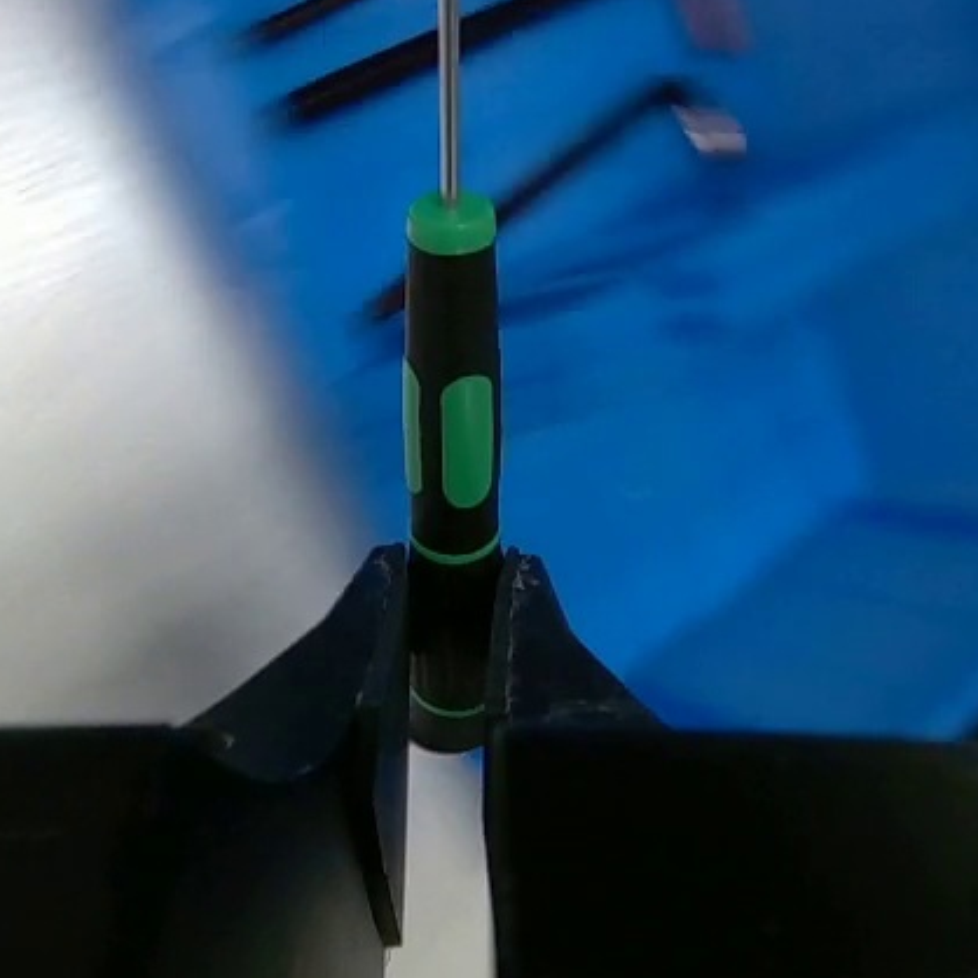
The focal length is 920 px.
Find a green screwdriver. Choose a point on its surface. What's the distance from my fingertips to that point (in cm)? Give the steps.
Where the fingertips would meet: pixel (461, 573), depth ~ 14.9 cm
Green screwdriver: pixel (450, 429), depth ~ 11.4 cm
Forward = object depth - fingertip depth = 11.4 - 14.9 = -3.5 cm
Right of the fingertips ~ 0.0 cm
Down from the fingertips ~ -2.2 cm
Distance = sqrt(forward**2 + right**2 + down**2) = sqrt((-3.5)**2 + 0.0**2 + (-2.2)**2) = 4.1 cm
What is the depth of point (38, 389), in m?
0.242
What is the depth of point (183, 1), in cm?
25.7
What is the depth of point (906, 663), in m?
0.286
